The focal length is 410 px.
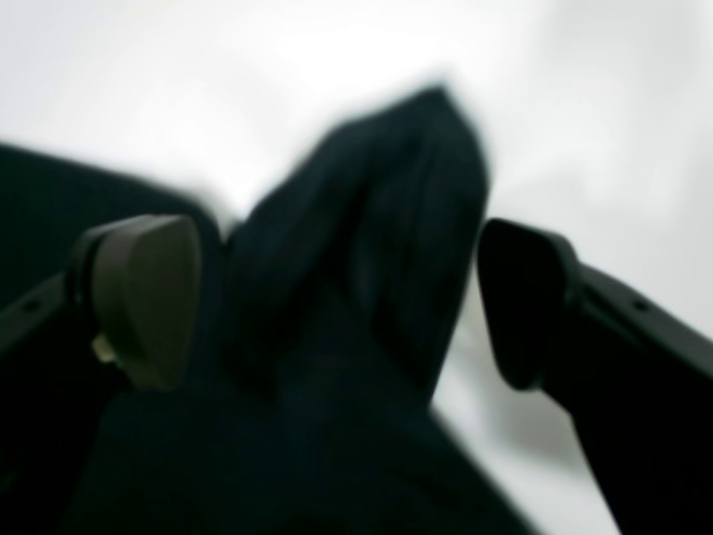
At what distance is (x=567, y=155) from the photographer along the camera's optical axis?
0.403ft

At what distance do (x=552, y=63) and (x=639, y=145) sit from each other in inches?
1.42

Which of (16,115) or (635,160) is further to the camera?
(16,115)

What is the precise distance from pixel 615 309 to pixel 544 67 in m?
0.096

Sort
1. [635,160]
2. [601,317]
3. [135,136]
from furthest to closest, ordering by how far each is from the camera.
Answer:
[135,136], [635,160], [601,317]

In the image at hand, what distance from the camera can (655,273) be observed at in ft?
0.361

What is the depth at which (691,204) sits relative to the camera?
110 millimetres

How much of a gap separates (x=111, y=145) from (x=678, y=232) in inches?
8.75

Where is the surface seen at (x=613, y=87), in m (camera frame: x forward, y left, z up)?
(0.121, -0.074, 0.052)

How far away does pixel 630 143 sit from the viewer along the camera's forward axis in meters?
0.117

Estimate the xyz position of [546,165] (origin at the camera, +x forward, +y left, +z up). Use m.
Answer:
(0.124, -0.056, 0.030)

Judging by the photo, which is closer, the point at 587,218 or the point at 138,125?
the point at 587,218

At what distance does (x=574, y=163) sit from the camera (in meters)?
0.122

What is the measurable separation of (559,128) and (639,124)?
20 millimetres

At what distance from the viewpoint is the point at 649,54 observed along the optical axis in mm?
119

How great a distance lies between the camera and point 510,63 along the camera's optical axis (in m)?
0.133

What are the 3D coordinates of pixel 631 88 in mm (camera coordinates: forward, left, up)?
(120, -78, 51)

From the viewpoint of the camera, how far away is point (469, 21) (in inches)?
5.46

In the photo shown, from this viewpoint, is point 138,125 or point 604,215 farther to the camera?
point 138,125

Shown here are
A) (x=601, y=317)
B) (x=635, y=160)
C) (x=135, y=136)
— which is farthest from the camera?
(x=135, y=136)

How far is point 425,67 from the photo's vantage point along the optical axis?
142mm

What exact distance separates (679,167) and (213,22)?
0.613 feet

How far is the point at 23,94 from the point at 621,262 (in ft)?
1.015
